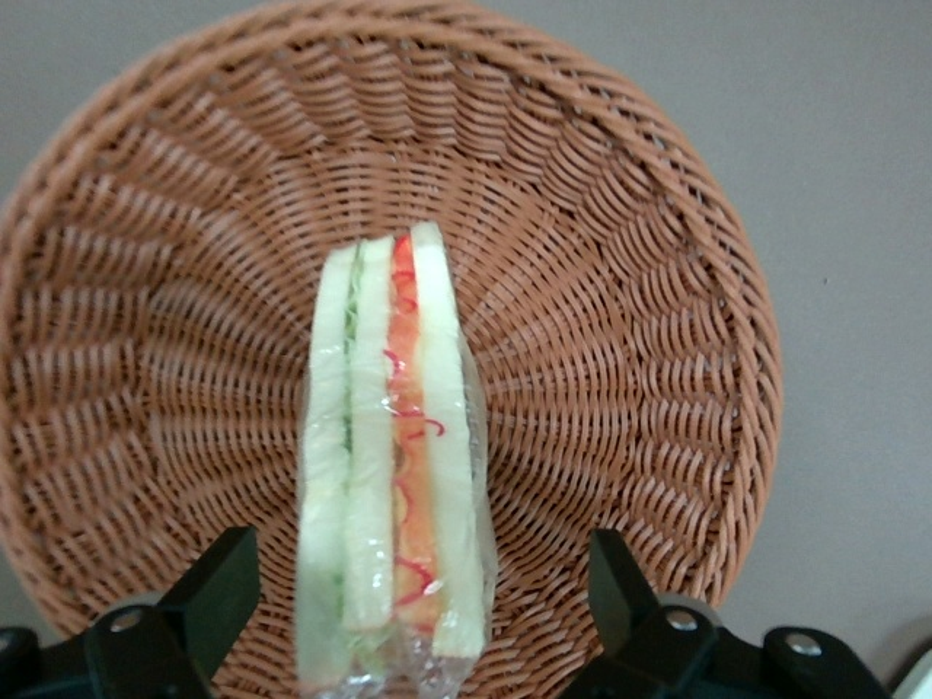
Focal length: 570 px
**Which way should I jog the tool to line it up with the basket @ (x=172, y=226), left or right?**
Left, judging by the image.

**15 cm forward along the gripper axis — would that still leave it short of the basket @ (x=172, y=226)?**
no

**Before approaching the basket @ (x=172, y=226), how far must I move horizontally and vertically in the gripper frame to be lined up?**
It's 10.7 cm left and 9.3 cm up in the gripper's frame.

